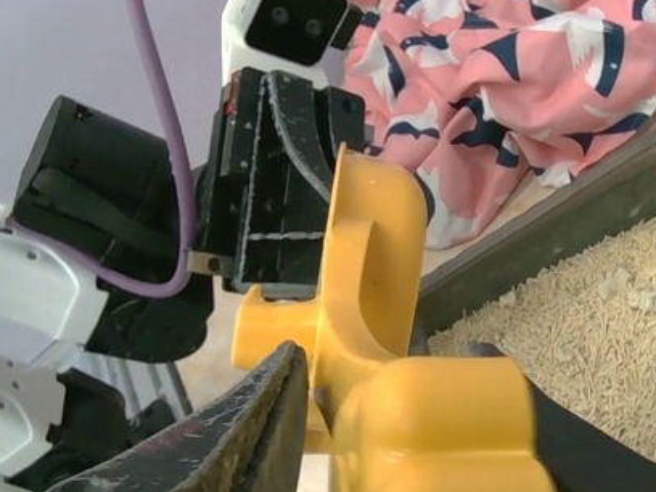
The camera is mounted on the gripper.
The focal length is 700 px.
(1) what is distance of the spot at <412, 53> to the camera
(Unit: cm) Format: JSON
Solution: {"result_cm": 65.5}
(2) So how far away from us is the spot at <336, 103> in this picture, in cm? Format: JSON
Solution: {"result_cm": 32.8}
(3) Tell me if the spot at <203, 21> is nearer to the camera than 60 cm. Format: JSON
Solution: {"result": false}
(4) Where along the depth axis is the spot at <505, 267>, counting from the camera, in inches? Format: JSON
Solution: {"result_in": 19.3}
